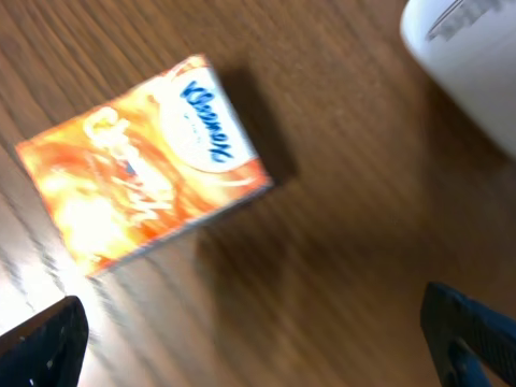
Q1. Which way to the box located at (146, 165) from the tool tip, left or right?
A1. Left for the box located at (146, 165).

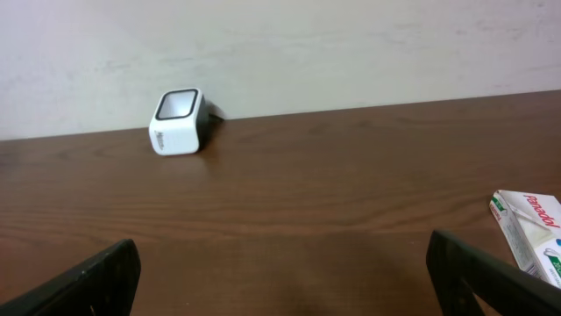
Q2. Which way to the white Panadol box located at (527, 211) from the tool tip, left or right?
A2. Right for the white Panadol box located at (527, 211).

